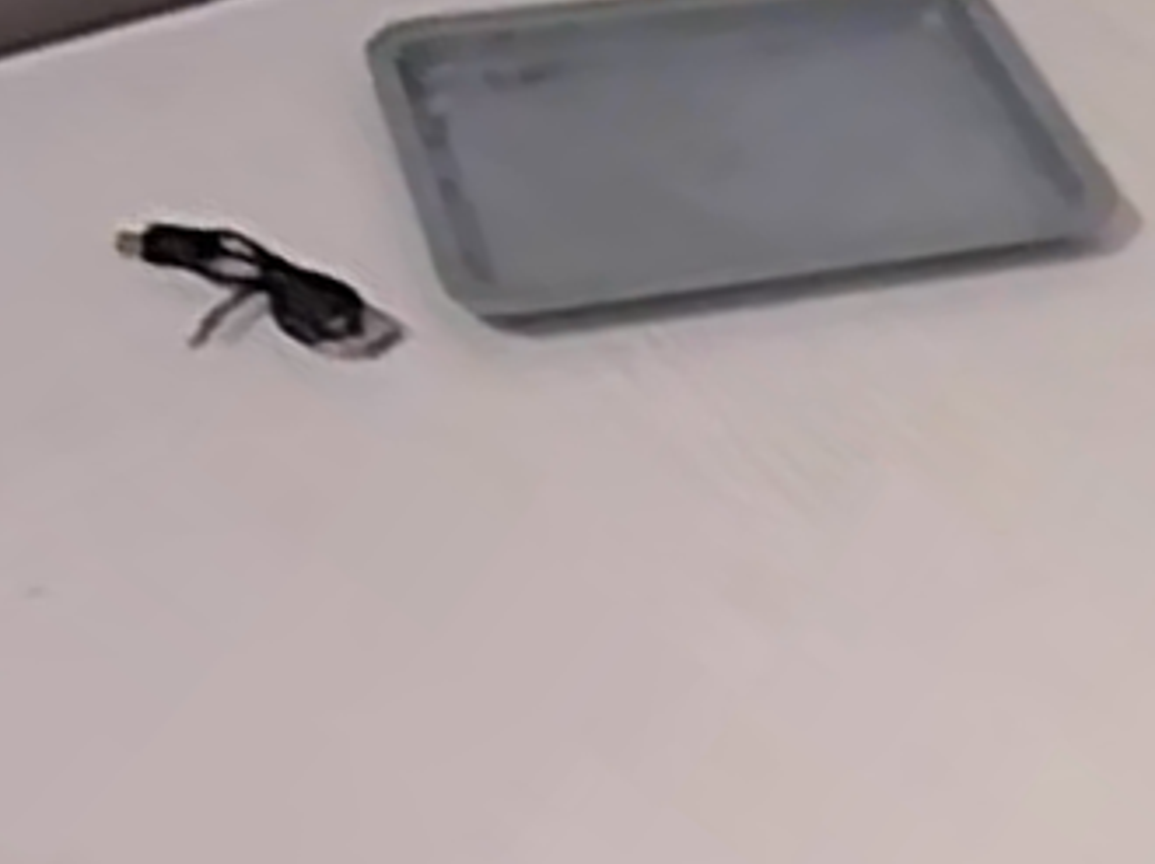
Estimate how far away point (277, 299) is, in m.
0.612
